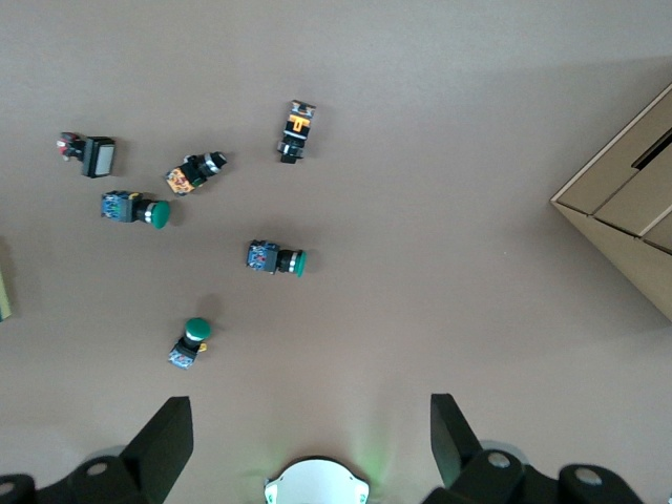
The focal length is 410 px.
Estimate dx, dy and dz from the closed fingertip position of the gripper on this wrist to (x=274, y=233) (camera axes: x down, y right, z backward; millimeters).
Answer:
(-88, -79, -410)

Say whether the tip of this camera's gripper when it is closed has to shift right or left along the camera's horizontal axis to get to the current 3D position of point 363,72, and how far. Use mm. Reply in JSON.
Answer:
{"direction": "right", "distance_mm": 42}

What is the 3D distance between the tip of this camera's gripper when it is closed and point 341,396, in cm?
54.3

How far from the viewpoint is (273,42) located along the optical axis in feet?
1.599

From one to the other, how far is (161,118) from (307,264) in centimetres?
27.2

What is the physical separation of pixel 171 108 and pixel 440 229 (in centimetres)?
39.1

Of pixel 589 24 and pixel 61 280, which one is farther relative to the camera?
pixel 61 280

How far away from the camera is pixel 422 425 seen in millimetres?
701

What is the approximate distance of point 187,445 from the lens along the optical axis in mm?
145

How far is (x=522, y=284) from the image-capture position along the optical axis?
60.7cm

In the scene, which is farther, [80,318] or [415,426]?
[415,426]

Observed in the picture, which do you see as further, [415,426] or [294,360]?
[415,426]

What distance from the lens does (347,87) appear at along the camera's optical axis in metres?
0.507

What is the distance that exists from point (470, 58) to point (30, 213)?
62.0cm

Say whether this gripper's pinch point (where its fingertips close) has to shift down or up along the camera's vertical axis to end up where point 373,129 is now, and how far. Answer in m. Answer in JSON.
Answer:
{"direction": "up", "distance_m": 0.220}

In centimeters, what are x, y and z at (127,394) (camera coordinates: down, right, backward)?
(23.4, -35.1, -67.0)

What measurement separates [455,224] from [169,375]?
50.7 cm

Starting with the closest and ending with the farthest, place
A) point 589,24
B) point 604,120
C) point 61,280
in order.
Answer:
1. point 589,24
2. point 604,120
3. point 61,280

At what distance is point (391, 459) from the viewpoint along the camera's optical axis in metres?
0.727

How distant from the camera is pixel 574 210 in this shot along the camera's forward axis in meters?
0.506

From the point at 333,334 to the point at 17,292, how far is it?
18.79 inches

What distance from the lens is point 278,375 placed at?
2.163ft

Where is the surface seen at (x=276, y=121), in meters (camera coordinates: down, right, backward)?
(-0.170, -0.079, -0.520)

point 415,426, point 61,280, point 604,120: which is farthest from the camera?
point 415,426

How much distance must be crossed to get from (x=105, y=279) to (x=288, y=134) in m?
0.351

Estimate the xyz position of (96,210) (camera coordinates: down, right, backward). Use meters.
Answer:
(-0.060, -0.335, -0.558)

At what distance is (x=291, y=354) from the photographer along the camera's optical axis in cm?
64.5
